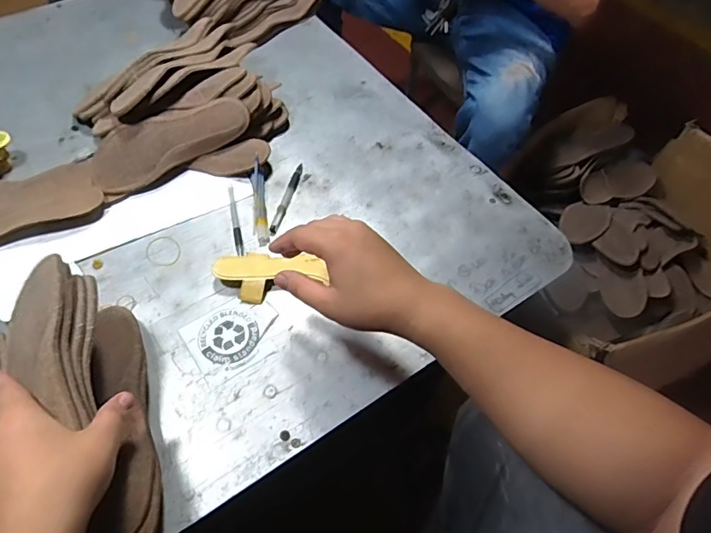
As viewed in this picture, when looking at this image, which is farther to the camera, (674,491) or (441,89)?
(441,89)

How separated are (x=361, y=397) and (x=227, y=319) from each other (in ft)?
0.621

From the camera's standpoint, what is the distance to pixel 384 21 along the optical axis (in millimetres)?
1187

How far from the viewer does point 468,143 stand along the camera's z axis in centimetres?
85.6

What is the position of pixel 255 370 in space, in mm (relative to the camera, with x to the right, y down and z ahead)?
(-115, 120, 556)

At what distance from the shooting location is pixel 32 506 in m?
0.321

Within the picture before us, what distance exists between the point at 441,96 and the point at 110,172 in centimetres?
82.3

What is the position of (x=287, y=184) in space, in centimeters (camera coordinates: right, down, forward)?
(-10.0, -12.2, 71.2)

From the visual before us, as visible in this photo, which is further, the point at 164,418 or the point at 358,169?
the point at 358,169

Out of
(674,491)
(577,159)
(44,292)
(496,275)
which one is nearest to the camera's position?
(674,491)

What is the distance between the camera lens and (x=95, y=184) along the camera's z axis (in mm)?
682

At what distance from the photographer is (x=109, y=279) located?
2.039ft

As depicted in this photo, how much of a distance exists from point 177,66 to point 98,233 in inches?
11.60

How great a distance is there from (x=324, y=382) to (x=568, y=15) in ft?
2.380

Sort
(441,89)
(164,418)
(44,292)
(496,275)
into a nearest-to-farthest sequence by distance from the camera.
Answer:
(44,292), (164,418), (496,275), (441,89)

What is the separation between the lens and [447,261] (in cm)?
65.6

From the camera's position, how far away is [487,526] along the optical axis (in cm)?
45.1

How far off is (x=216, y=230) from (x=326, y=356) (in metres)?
0.240

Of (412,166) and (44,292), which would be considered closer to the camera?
(44,292)

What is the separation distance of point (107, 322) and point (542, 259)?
549mm

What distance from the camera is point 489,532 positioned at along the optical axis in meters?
0.448

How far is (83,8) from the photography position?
0.985 meters

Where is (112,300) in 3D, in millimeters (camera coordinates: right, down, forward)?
(-302, 42, 599)
